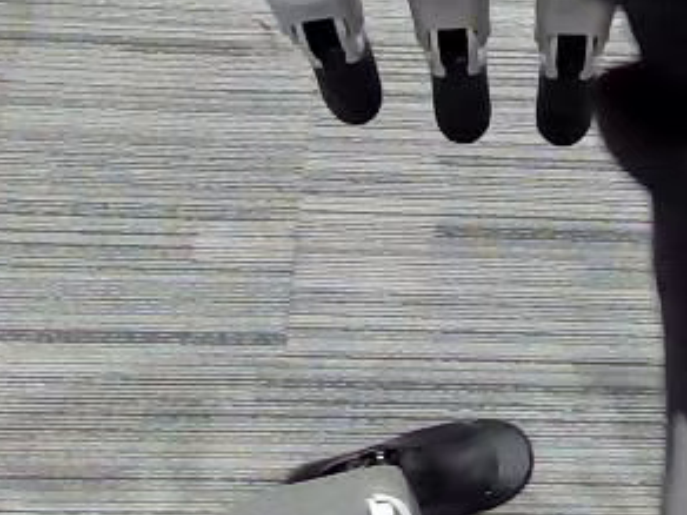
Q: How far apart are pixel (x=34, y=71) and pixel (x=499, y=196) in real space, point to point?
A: approximately 44.0 cm
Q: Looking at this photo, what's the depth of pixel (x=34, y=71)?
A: approximately 71.3 cm
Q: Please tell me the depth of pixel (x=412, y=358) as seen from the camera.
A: approximately 58.6 cm
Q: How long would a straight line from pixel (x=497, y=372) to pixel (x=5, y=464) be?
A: approximately 38.4 cm
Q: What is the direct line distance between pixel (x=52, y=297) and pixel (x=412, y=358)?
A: approximately 30.0 cm
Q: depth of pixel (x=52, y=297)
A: approximately 64.2 cm
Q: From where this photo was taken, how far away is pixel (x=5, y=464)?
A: approximately 60.8 cm
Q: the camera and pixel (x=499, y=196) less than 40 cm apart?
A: no
